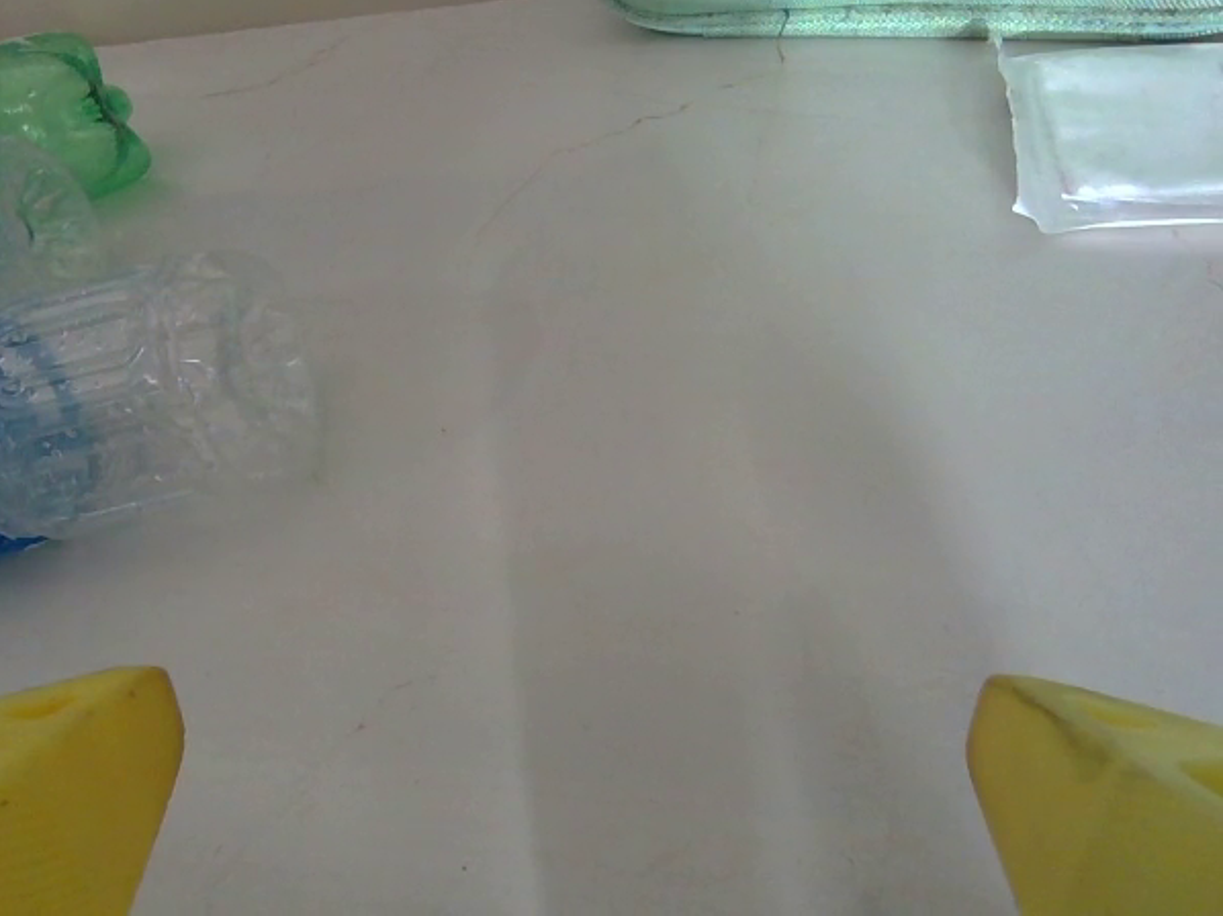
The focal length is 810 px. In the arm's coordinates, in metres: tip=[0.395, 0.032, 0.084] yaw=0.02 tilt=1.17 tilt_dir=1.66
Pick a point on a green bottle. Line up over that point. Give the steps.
Green bottle: pixel (39, 88)
Going straight down, the gripper lands at: (634, 852)
Gap right in the picture ≈ -0.201 m
Gap up in the picture ≈ 0.244 m
Picture right, in the arm's axes = (cos(yaw), sin(yaw)) = (cos(0.02), sin(0.02)) = (1.000, 0.020)
Picture up, in the arm's axes = (-sin(yaw), cos(yaw)) = (-0.020, 1.000)
Move = gap right × picture right + gap up × picture up = -0.201 × (1.000, 0.020) + 0.244 × (-0.020, 1.000) = (-0.206, 0.240) m
Target = tip + move = (0.395, 0.032) + (-0.206, 0.240) = (0.189, 0.272) m
Distance to move = √((-0.206)² + 0.240²) = 0.316 m
Lined up before the move (within 0.02 m)? 0.316 ≥ 0.02, so no
